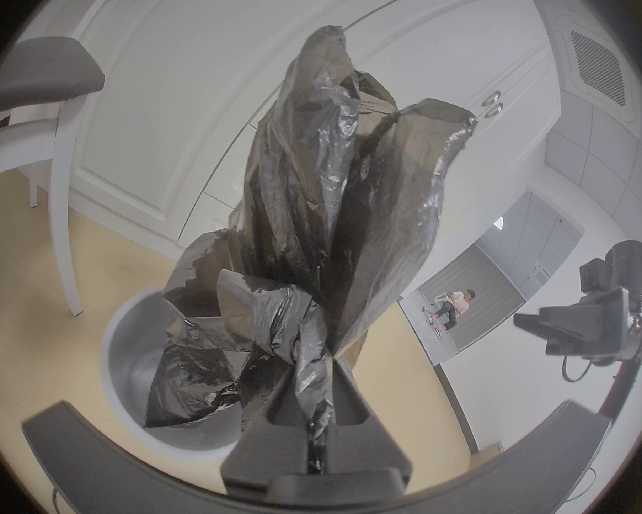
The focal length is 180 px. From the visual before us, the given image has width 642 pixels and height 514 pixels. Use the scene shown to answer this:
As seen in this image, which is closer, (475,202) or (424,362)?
(475,202)

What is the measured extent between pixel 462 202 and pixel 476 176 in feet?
0.384

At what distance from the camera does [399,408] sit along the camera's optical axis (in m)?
0.789

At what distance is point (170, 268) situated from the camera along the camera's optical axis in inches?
17.69

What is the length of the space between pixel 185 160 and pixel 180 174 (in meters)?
0.036

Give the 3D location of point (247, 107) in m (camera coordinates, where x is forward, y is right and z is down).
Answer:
(0.282, -0.139, -0.289)

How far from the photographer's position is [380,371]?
0.926m

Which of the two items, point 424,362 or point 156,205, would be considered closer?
point 156,205

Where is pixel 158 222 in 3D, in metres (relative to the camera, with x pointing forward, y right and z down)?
(0.377, -0.423, -0.092)

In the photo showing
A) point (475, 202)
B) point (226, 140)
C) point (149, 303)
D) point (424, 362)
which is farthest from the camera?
point (424, 362)

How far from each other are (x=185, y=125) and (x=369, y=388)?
1.133 metres

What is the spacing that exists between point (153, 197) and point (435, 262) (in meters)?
2.379

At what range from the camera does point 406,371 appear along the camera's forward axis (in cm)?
116.9

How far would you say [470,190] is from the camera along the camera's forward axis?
22.62 inches

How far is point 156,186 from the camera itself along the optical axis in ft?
1.050

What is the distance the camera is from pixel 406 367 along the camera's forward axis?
1231 millimetres

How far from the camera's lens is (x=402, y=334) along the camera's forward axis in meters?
1.661

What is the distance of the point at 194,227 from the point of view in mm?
422

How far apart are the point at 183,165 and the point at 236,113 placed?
15.9 centimetres

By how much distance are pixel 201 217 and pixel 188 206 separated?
1.58 inches

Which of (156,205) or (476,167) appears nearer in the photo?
(156,205)

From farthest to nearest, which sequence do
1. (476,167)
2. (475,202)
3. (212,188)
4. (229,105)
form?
(475,202) > (476,167) > (212,188) > (229,105)

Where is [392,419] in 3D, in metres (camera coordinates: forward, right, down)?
(0.692, 0.365, 0.804)
